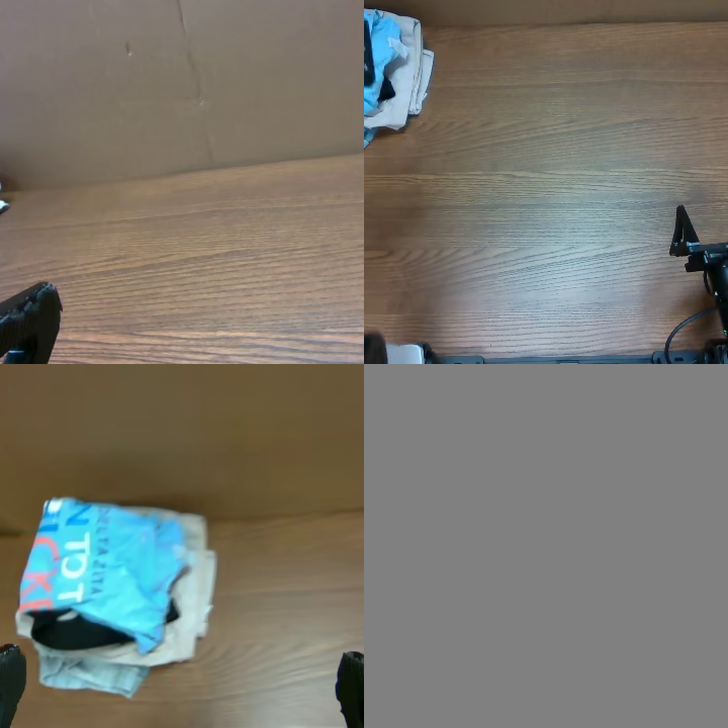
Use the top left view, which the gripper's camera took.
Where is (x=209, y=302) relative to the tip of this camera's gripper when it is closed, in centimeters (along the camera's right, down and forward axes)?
(2.1, 9.2, 24.7)

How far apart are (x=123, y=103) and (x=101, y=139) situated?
91 mm

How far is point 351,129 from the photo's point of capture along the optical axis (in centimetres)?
56.6

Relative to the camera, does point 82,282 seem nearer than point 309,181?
Yes

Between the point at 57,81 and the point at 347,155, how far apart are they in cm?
54.8

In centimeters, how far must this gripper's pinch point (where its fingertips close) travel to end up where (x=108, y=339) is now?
27.8

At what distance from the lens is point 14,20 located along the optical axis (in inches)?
22.77

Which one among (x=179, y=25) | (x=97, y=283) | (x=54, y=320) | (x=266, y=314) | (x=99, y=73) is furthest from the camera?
(x=99, y=73)

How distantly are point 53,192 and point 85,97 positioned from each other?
8.87 inches

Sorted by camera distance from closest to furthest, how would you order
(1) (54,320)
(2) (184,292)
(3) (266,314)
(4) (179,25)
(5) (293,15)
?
1. (1) (54,320)
2. (3) (266,314)
3. (2) (184,292)
4. (5) (293,15)
5. (4) (179,25)

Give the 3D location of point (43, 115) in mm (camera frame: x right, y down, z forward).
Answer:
(-267, -130, 659)

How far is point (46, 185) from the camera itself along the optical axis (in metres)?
0.75

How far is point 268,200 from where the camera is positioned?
49.8cm

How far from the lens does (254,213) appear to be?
47.4 cm

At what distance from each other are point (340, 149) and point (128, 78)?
1.344 feet

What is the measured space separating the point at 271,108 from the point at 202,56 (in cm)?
15.1

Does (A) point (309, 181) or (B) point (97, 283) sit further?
(A) point (309, 181)

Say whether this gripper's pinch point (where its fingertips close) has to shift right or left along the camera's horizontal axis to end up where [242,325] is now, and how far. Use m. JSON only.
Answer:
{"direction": "right", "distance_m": 0.048}

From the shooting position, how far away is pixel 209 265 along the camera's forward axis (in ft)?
1.30

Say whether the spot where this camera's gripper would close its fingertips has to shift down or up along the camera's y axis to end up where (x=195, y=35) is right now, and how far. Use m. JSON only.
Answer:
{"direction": "up", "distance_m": 0.275}

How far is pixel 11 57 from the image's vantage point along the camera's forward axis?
2.009 feet

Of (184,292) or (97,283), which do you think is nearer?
(184,292)

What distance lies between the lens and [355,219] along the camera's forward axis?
1.334 feet

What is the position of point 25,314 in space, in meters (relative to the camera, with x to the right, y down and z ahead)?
(-0.037, 0.032, 0.082)

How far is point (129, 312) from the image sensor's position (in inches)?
14.03

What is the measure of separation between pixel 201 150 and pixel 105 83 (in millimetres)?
213

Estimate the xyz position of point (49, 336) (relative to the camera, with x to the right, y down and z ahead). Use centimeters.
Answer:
(-3.6, 4.3, 9.4)
